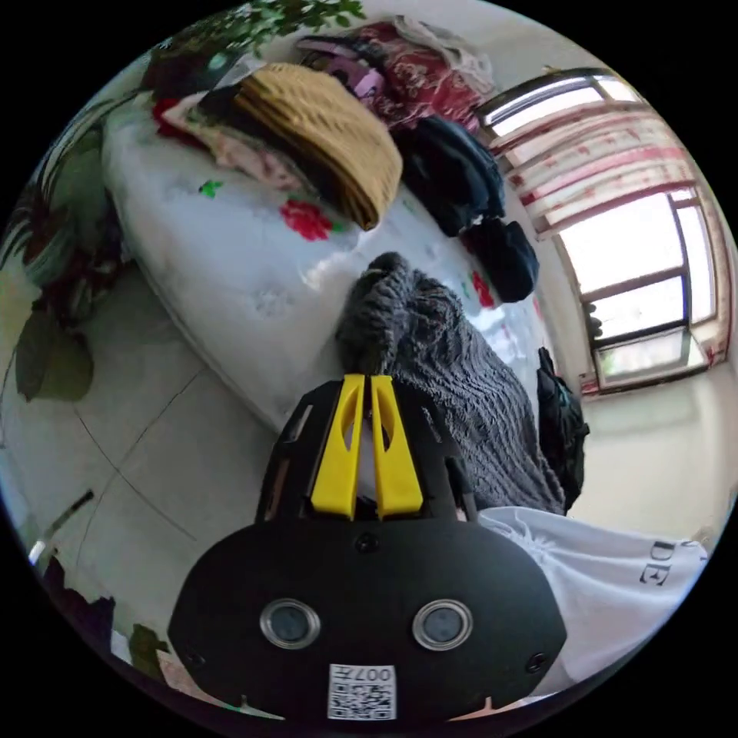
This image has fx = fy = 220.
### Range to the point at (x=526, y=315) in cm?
118.2 centimeters.

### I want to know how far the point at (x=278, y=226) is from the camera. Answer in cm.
24.7 centimeters.

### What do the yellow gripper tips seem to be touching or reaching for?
A dark grey textured cloth

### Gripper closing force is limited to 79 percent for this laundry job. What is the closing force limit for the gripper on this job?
The gripper's closing force is limited to 79 percent.

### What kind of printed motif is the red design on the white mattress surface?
Flower

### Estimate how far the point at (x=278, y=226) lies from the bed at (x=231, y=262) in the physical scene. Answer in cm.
9.5 centimeters.

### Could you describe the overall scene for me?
This is a fisheye view of a room where a black gripper with yellow tips faces a white surface strewn with cloth and clothing. Folded and crumpled items in tan, dark blue and grey lie on it, with leafy greenery to the left. A bright window with a striped curtain is on the right, and the floor is pale tile.

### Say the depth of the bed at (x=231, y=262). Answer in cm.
20.4 centimeters.

